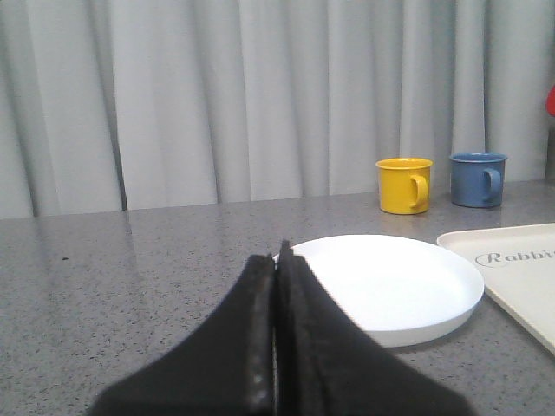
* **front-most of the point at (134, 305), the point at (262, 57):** The point at (134, 305)
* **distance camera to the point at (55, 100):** 662 mm
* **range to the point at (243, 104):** 692 mm
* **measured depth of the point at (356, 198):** 701 mm
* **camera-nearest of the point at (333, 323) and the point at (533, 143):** The point at (333, 323)
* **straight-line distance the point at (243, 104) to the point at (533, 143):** 490 mm
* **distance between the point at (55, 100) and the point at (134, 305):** 423 mm
